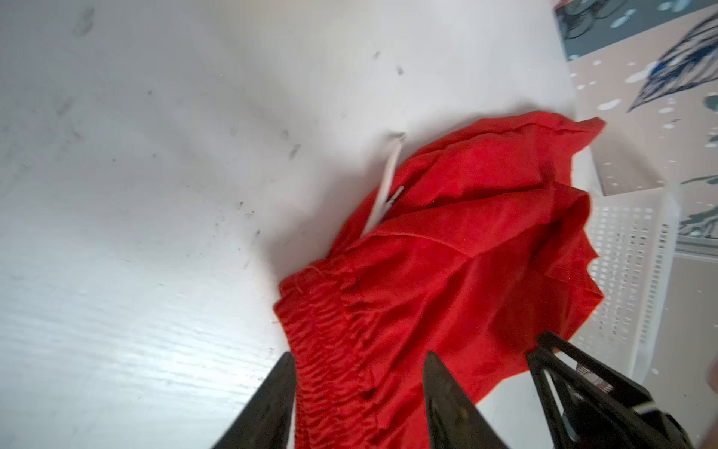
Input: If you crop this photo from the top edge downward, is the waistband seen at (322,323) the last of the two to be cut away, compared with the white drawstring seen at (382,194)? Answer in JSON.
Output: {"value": "yes"}
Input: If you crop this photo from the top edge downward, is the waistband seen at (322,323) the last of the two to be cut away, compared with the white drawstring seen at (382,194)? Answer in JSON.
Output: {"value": "yes"}
